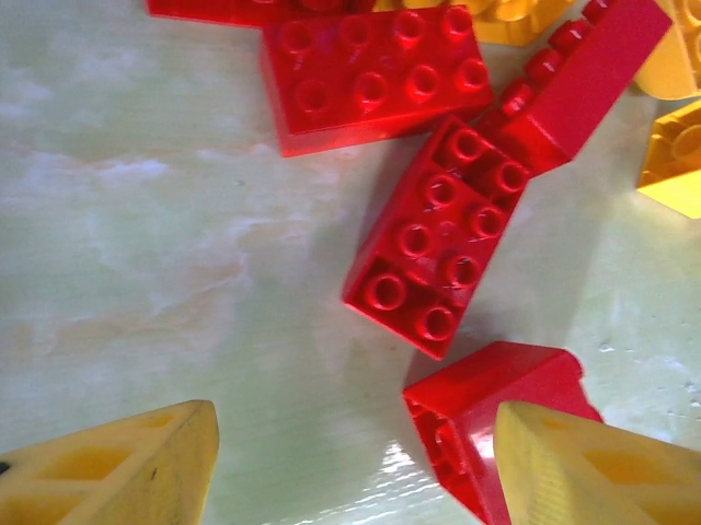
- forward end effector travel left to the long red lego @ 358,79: 5.4 centimetres.
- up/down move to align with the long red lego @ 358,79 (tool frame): Up: 5.9 centimetres.
